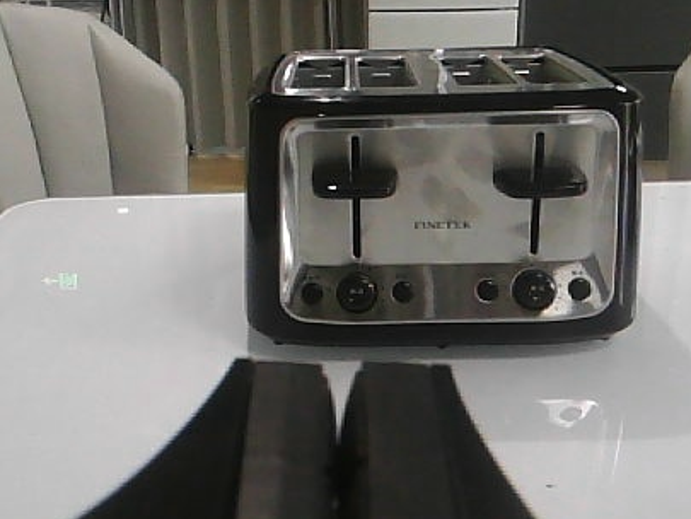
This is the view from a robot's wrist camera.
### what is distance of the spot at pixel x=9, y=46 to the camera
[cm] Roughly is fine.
Approximately 147 cm.

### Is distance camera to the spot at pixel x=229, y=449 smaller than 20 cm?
Yes.

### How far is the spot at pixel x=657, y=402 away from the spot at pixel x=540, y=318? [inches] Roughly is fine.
I get 3 in.

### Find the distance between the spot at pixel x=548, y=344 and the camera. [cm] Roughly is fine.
Depth: 56 cm.

